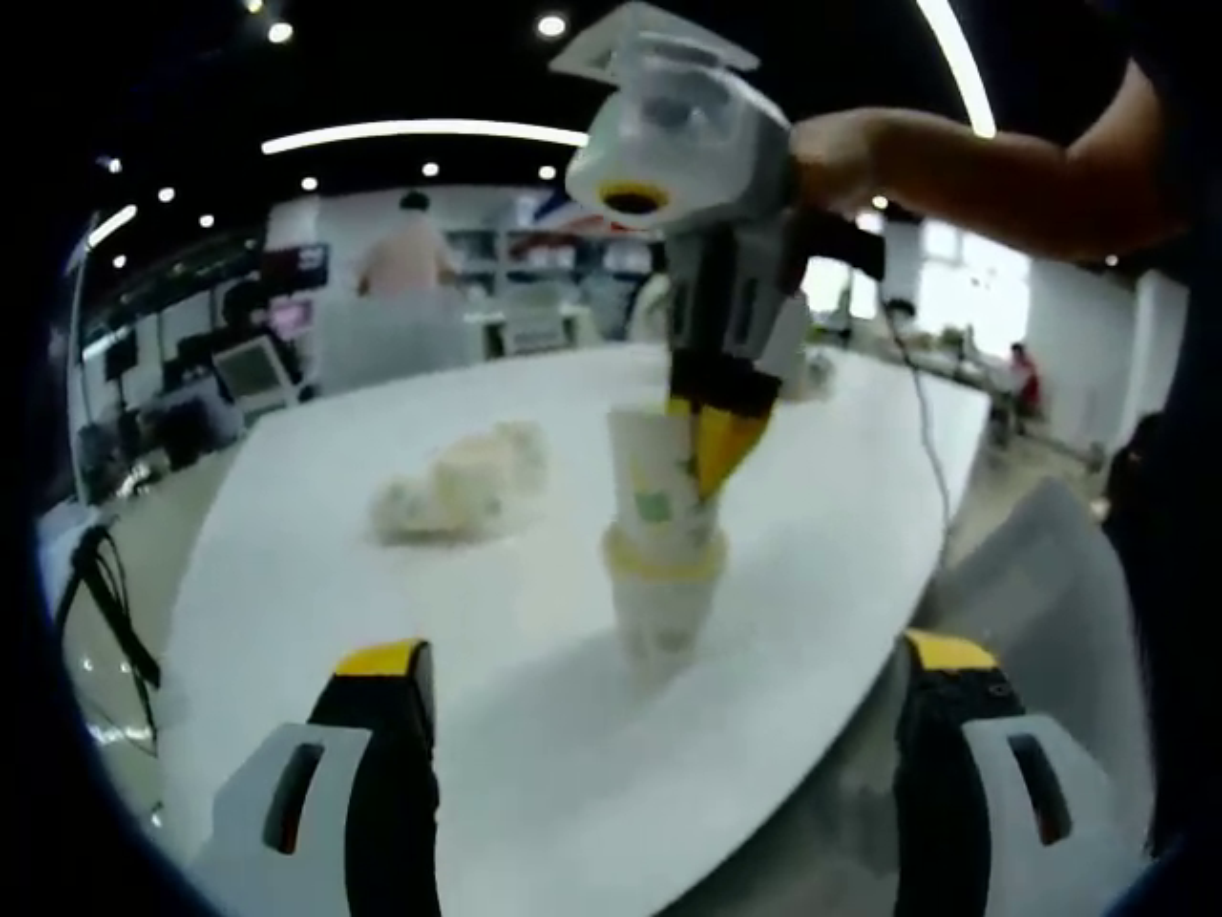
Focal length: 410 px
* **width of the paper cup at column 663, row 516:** 4.3 cm
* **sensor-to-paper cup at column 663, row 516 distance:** 20.5 cm
